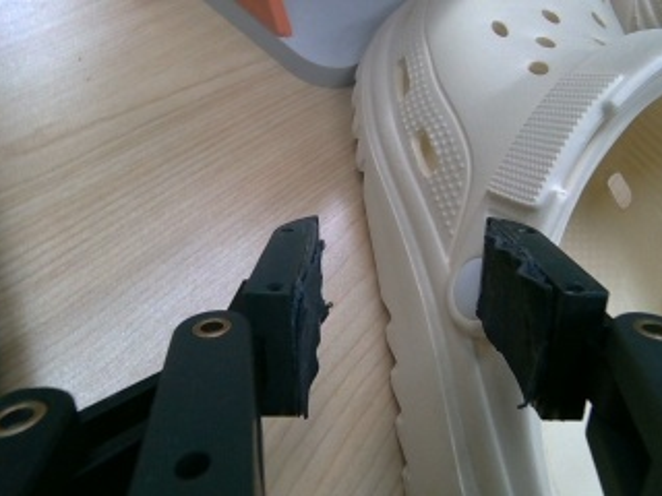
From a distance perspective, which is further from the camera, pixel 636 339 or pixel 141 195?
pixel 141 195

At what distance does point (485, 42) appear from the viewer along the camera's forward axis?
142 mm

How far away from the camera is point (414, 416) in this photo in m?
0.13

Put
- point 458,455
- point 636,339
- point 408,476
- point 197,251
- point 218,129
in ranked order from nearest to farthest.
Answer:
point 636,339 → point 458,455 → point 408,476 → point 197,251 → point 218,129

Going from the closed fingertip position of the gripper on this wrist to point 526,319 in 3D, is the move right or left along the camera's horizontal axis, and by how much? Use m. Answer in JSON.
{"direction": "right", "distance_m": 0.017}

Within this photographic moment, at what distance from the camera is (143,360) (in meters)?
0.14

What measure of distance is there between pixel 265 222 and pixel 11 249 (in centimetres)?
8.0

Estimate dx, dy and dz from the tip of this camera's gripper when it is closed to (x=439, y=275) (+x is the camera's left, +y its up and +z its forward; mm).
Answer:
(-12, -5, 4)

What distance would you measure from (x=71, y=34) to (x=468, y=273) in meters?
0.19

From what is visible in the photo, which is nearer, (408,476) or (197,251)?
(408,476)

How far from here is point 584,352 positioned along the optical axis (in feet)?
0.23

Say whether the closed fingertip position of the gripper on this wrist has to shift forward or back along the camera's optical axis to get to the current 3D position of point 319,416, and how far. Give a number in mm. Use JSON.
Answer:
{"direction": "forward", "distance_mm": 34}

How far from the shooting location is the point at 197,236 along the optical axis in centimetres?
16.1

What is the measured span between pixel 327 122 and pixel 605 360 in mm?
157

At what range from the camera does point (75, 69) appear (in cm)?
18.1

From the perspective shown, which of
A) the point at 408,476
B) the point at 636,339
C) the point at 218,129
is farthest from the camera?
the point at 218,129

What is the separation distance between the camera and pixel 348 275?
0.17 m

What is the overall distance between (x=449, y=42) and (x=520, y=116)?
0.191ft

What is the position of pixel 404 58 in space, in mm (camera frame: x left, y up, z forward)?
(-27, 70, 164)

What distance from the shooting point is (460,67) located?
0.14 m

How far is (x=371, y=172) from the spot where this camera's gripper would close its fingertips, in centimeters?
6.2

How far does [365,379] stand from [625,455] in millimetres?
97

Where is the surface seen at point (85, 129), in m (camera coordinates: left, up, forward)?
(0.090, 0.044, 0.170)

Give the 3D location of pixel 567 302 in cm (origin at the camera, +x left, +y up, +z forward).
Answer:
(-3.7, -0.9, 6.8)

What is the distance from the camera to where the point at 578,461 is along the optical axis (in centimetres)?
15.5

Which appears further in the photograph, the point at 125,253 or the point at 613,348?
the point at 125,253

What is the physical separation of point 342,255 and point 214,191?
5.4 centimetres
